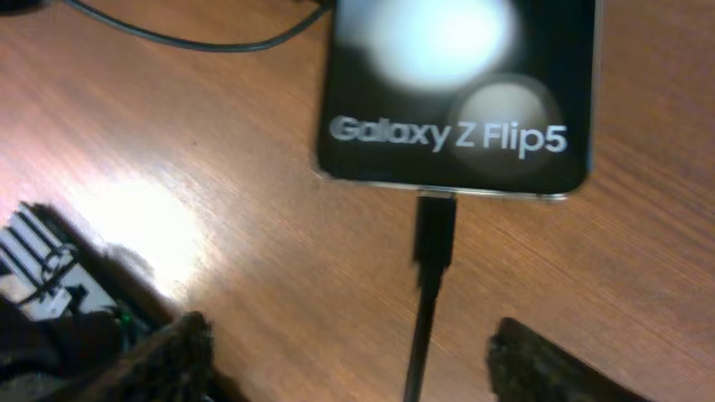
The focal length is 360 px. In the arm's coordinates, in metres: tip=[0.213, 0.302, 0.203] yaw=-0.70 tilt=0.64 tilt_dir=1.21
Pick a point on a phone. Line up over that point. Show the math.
Phone: pixel (458, 107)
Where the gripper would land: (417, 286)
Error right in the picture ≈ 0.029 m
Error up in the picture ≈ 0.059 m
Picture right, in the arm's axes = (cos(yaw), sin(yaw)) = (cos(-0.70), sin(-0.70)) = (0.765, -0.644)
Picture up, in the arm's axes = (-sin(yaw), cos(yaw)) = (0.644, 0.765)
Move = error right × picture right + error up × picture up = 0.029 × (0.765, -0.644) + 0.059 × (0.644, 0.765) = (0.060, 0.026) m
New position = tip + move = (0.213, 0.302) + (0.060, 0.026) = (0.273, 0.328) m
Distance to move = √(0.060² + 0.026²) = 0.065 m
Lined up before moving (within 0.02 m)? 0.065 ≥ 0.02, so no
